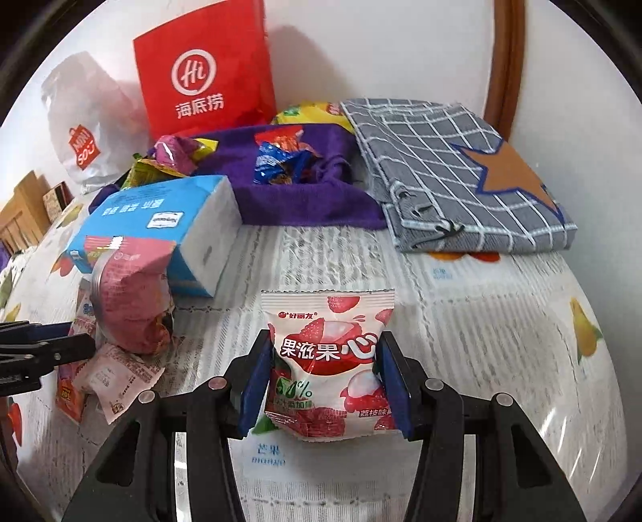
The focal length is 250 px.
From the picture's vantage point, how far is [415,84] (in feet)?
1.215

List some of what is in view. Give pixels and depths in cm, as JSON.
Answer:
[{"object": "lychee jelly packet", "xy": [327, 361], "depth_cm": 9.9}]

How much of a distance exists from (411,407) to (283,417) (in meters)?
0.056

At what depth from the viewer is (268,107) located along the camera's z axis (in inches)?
13.38

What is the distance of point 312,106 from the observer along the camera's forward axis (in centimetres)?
35.9

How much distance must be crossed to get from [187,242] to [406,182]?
0.173 m

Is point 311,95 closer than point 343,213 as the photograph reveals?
No

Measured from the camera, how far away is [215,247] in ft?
0.548

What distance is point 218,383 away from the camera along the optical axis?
7.4 centimetres

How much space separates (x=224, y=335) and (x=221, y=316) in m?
0.015

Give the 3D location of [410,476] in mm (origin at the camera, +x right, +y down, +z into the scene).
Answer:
(44, 105, 89)

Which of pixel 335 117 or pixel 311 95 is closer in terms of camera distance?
pixel 335 117

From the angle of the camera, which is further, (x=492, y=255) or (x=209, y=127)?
(x=209, y=127)

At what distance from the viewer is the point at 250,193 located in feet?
0.640

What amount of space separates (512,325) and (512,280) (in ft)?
0.161

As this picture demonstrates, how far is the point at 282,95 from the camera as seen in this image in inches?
15.51

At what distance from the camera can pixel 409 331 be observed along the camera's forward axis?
5.86 inches

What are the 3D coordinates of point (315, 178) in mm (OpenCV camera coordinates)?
(-11, -100, 248)
